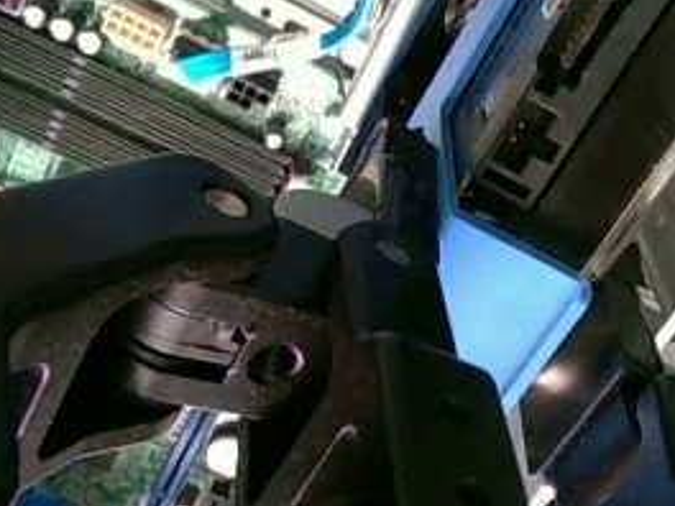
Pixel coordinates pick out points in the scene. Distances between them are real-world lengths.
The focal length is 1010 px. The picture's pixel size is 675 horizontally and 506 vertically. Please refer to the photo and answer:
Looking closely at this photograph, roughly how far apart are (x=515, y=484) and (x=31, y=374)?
42 mm

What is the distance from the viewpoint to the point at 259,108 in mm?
351

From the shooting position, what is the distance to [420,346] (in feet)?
0.318

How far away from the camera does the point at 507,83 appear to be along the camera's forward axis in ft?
0.472

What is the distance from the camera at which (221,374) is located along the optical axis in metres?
0.115

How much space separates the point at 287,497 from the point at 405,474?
27 mm

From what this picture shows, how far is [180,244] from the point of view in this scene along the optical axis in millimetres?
99

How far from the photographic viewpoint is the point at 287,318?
0.353 ft

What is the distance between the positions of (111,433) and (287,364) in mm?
20

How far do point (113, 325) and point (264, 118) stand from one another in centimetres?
25.4

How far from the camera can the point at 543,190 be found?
14.4cm

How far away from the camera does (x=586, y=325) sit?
0.140 metres

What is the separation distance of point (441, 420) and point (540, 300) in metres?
0.057

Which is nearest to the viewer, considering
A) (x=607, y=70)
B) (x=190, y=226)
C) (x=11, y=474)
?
(x=11, y=474)

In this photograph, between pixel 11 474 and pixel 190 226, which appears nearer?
pixel 11 474

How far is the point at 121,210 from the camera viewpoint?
0.326ft

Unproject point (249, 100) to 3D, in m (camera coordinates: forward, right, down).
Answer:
(0.349, -0.029, -0.051)

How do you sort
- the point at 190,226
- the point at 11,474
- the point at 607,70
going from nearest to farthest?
the point at 11,474 → the point at 190,226 → the point at 607,70

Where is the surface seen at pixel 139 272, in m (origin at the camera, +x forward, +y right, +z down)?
(0.094, -0.018, 0.002)

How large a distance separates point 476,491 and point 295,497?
2.6cm

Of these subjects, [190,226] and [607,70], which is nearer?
[190,226]

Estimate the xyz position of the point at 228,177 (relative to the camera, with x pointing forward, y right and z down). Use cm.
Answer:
(11.4, -1.2, -0.8)
